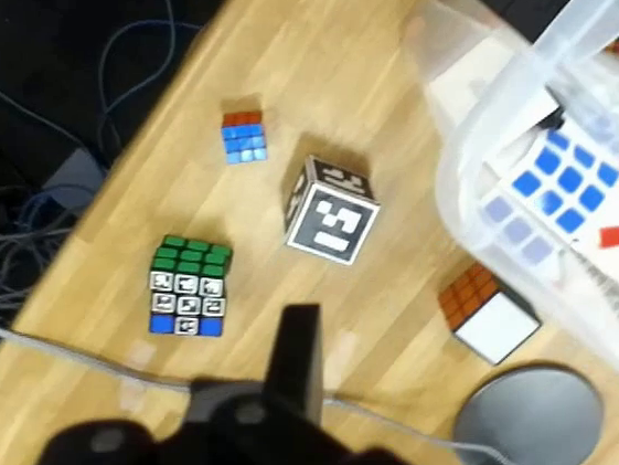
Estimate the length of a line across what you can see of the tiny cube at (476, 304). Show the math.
Physical span ≈ 7.5 cm
Opposite edges: (454, 282), (518, 346)
Span in the image = √((518 - 454)² + (346 - 282)²) = 91 px
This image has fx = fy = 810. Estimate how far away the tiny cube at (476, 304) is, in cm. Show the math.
Distance from the camera = focal length · physical span / span in the image = 810 · 7.5 / 91 = 66.8 cm
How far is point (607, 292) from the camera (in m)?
0.52
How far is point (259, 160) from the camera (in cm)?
63.4
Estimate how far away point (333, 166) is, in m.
0.64
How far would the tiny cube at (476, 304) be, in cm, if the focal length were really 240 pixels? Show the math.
Distance from the camera = focal length · physical span / span in the image = 240 · 7.5 / 91 = 19.8 cm
